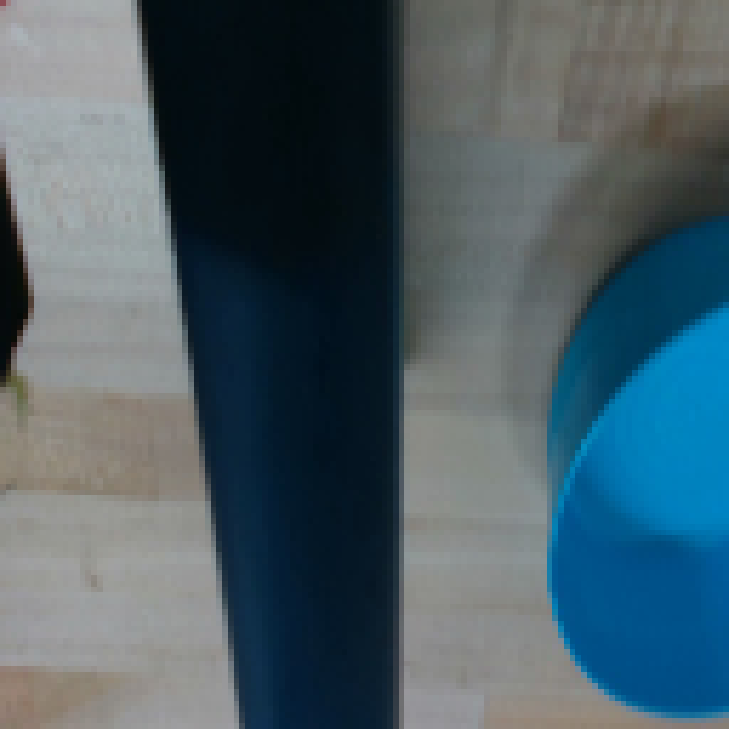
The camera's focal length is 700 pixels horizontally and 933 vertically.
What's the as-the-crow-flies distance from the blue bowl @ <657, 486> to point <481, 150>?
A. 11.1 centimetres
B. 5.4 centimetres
A
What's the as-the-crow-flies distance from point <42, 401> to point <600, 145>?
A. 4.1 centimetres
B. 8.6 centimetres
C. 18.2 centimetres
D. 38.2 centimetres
C
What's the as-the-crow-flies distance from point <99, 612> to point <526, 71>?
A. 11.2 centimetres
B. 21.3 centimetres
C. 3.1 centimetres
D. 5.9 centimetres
B
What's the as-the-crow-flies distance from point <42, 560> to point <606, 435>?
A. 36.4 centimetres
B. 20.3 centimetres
B
